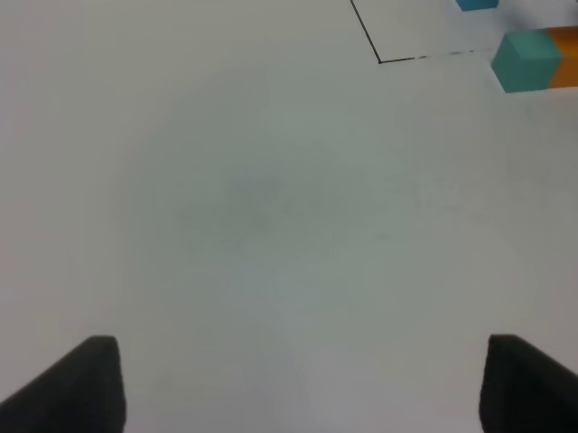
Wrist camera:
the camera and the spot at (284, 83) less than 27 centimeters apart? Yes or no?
no
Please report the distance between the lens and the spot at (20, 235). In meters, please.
0.399 meters
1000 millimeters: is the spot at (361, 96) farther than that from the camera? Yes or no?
no
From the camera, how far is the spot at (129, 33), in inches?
21.4 inches
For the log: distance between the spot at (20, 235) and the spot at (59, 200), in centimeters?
3.8 centimeters
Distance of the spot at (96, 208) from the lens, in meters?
0.418 meters
